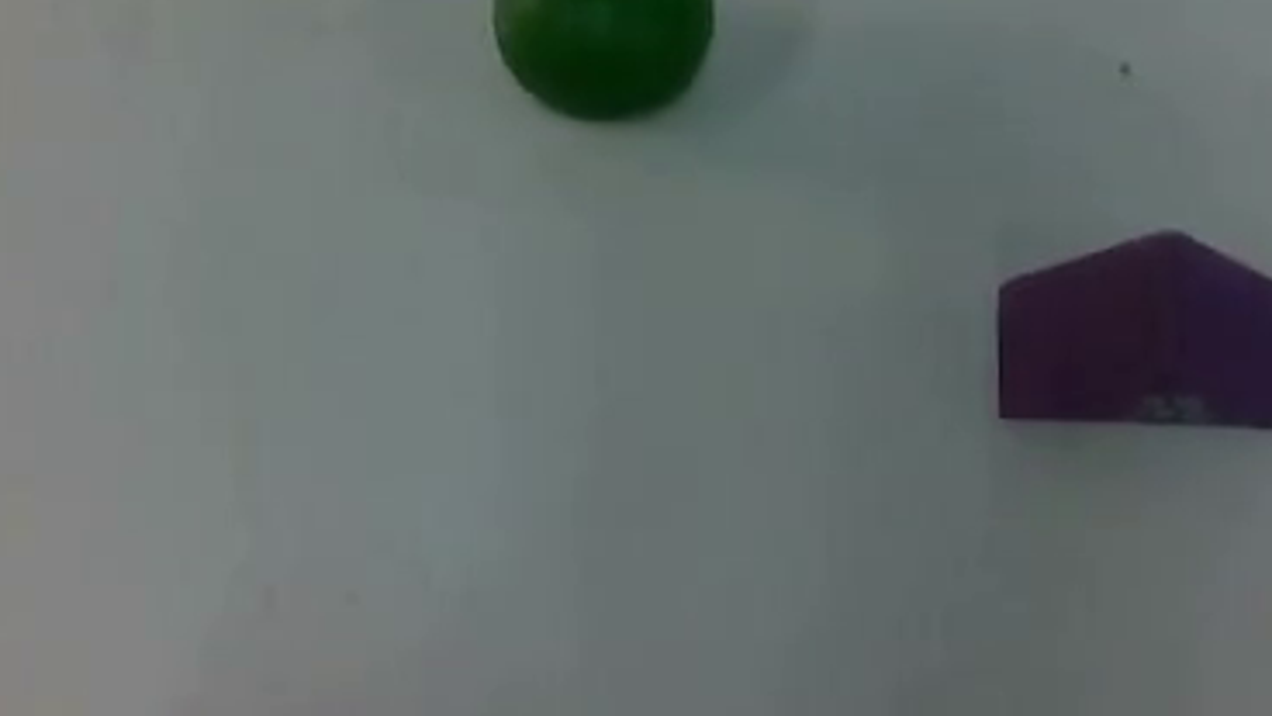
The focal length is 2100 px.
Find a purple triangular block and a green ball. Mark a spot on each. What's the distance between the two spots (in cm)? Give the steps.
Purple triangular block: pixel (1152, 337), depth ≈ 38.6 cm
Green ball: pixel (603, 5), depth ≈ 41.0 cm
Difference across the image ≈ 12.0 cm
Depth difference = 41.0 - 38.6 = 2.4 cm
Total distance = √(difference across the image² + depth difference²) = √(12.0² + 2.4²) = 12.2 cm
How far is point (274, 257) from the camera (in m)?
0.428
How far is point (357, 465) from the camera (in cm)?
41.1
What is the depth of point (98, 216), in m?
0.432
